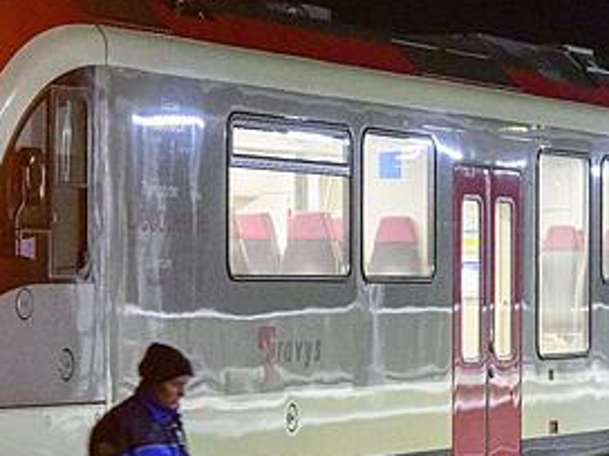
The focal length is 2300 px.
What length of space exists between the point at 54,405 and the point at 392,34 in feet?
15.8

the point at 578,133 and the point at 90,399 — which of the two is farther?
the point at 578,133

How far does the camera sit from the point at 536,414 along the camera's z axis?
632 inches

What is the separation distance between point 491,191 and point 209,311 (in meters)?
3.43

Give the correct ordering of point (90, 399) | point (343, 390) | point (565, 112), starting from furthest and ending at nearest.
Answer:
1. point (565, 112)
2. point (343, 390)
3. point (90, 399)

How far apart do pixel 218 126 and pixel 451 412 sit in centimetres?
326

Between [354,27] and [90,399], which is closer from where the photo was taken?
[90,399]

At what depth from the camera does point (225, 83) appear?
1272cm

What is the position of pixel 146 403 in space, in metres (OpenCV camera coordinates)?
(-0.55, 0.61, 8.03)

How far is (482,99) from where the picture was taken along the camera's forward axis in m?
15.4

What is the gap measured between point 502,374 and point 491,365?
0.64ft

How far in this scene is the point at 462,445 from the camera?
596 inches

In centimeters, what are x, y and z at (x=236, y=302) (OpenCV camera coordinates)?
(-38, 42, 1280)

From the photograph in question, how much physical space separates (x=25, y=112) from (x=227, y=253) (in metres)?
1.92

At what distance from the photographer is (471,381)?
15.2 m

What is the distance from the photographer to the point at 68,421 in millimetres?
11412

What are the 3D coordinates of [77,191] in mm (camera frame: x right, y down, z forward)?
(-1145, -186, 11568)

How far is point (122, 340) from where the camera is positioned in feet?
38.7

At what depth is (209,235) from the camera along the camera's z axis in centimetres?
1258

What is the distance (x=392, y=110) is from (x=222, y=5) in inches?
57.7

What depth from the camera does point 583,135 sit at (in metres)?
16.7

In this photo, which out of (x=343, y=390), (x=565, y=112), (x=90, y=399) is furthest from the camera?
(x=565, y=112)

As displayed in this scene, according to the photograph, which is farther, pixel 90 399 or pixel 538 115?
pixel 538 115
